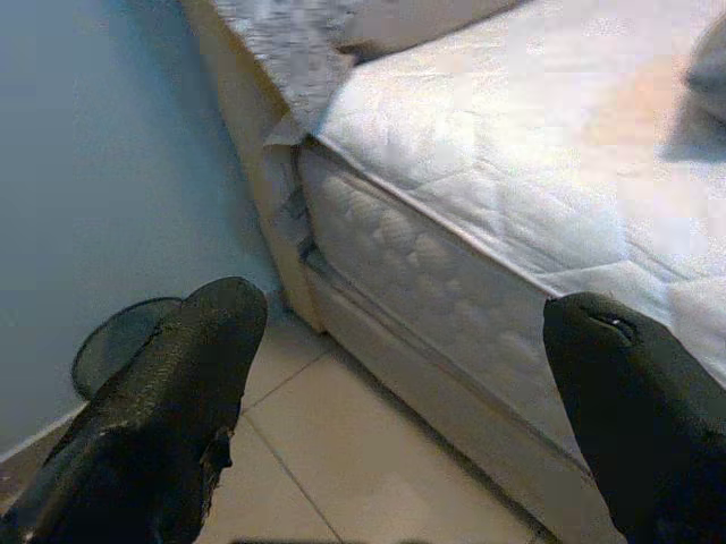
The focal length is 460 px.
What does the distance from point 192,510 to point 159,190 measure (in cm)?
86.0

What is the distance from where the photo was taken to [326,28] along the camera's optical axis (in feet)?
2.215

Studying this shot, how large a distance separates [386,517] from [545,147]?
0.646 meters

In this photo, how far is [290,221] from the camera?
0.799 metres

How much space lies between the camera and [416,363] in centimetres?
77.6

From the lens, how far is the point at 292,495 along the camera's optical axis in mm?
821

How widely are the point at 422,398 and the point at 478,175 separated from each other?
0.448 metres

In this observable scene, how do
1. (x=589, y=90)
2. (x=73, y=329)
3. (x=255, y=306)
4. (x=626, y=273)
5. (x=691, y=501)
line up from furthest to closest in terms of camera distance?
1. (x=73, y=329)
2. (x=589, y=90)
3. (x=626, y=273)
4. (x=255, y=306)
5. (x=691, y=501)

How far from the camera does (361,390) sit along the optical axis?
0.935m

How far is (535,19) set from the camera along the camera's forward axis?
0.834 metres

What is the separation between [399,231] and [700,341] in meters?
0.354

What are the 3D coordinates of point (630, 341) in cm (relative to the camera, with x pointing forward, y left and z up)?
(7.5, -4.2, -1.1)

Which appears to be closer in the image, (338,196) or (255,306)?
(255,306)

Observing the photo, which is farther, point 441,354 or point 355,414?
point 355,414

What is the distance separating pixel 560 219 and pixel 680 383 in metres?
0.442

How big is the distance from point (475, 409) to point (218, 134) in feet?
2.169

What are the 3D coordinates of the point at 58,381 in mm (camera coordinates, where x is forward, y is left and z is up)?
(834, 564, -195)

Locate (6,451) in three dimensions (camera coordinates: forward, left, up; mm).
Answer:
(825, 650, -317)

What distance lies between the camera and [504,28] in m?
0.813

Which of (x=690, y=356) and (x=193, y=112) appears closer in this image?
(x=690, y=356)

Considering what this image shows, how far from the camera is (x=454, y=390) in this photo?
731 mm

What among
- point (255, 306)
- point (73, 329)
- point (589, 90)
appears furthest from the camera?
point (73, 329)

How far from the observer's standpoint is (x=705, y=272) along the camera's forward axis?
39.9cm
